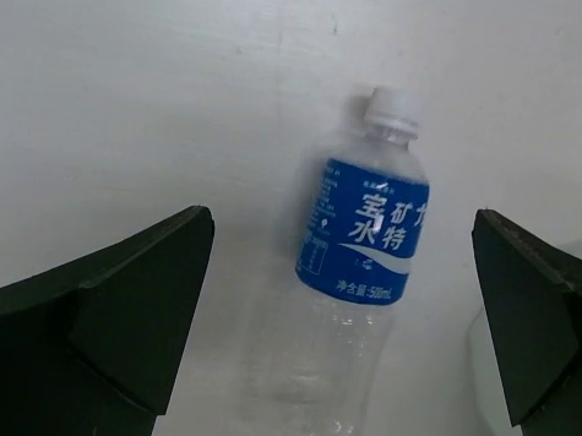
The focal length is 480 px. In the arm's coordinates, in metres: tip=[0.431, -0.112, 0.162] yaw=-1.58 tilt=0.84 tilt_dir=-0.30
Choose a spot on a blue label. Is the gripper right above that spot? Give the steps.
Blue label: pixel (368, 216)
Where the gripper would land: (276, 171)
Offset right in the picture ≈ 0.038 m
Offset up in the picture ≈ -0.019 m
Picture right, in the arm's axes = (cos(yaw), sin(yaw)) = (cos(-1.58), sin(-1.58)) = (-0.009, -1.000)
Picture up, in the arm's axes = (-sin(yaw), cos(yaw)) = (1.000, -0.009)
Move = offset right × picture right + offset up × picture up = 0.038 × (-0.009, -1.000) + (-0.019) × (1.000, -0.009) = (-0.019, -0.038) m
Target = tip + move = (0.431, -0.112) + (-0.019, -0.038) = (0.412, -0.150) m
Length of the move = √((-0.019)² + (-0.038)²) = 0.042 m
Lined up (within 0.02 m)? 0.042 ≥ 0.02, so no
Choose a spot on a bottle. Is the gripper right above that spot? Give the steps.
Bottle: pixel (326, 332)
Where the gripper would land: (276, 171)
Offset right in the picture ≈ 0.031 m
Offset up in the picture ≈ -0.107 m
Picture right, in the arm's axes = (cos(yaw), sin(yaw)) = (cos(-1.58), sin(-1.58)) = (-0.009, -1.000)
Picture up, in the arm's axes = (-sin(yaw), cos(yaw)) = (1.000, -0.009)
Move = offset right × picture right + offset up × picture up = 0.031 × (-0.009, -1.000) + (-0.107) × (1.000, -0.009) = (-0.107, -0.030) m
Target = tip + move = (0.431, -0.112) + (-0.107, -0.030) = (0.324, -0.142) m
Length of the move = √((-0.107)² + (-0.030)²) = 0.111 m
Lined up (within 0.02 m)? 0.111 ≥ 0.02, so no
